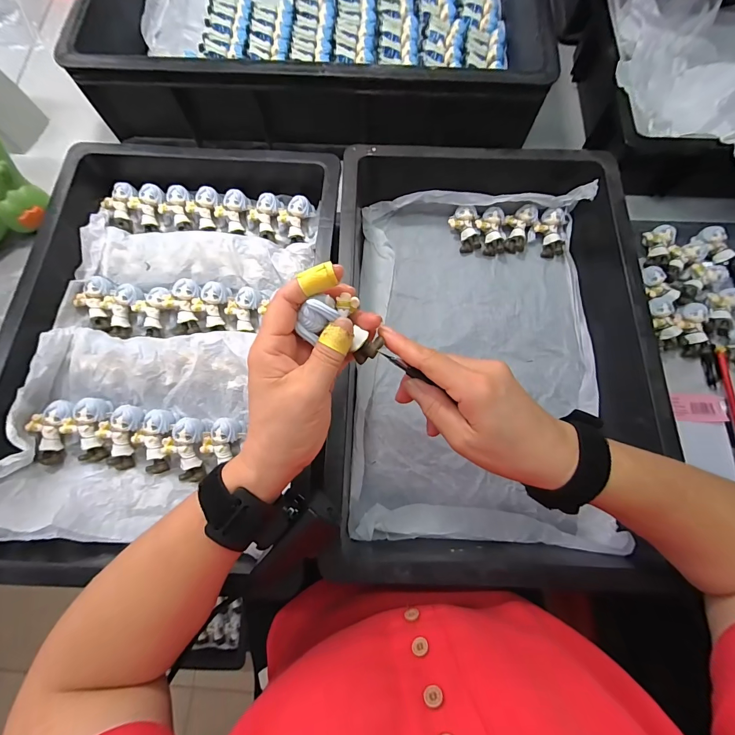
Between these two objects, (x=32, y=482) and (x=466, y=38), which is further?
(x=466, y=38)

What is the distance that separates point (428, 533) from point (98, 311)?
0.428 meters

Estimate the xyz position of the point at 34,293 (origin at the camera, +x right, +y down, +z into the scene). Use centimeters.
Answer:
(-34.2, -7.6, 35.9)

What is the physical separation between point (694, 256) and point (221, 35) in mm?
713

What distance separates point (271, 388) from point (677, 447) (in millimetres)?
345

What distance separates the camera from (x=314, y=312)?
0.737 feet

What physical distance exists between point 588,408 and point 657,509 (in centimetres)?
17.6

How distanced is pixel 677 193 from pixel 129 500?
2.471 ft

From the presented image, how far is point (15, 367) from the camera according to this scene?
1.118 ft

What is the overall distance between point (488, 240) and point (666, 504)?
34.4 cm

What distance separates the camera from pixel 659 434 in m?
0.310

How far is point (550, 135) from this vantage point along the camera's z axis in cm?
53.0

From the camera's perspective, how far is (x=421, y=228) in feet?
1.552

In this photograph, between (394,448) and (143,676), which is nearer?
(143,676)

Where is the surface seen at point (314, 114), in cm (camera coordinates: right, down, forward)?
(-6.9, -32.8, 45.4)

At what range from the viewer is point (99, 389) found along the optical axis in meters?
0.370

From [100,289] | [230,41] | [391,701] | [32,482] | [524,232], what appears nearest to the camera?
[391,701]

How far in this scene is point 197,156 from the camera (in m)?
0.403

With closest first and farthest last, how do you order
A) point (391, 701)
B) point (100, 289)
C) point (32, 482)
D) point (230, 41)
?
point (391, 701) → point (32, 482) → point (100, 289) → point (230, 41)

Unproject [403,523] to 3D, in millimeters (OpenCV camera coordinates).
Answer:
(35, 153, 343)

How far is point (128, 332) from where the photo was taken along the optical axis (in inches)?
15.82

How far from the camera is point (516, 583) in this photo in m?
0.271
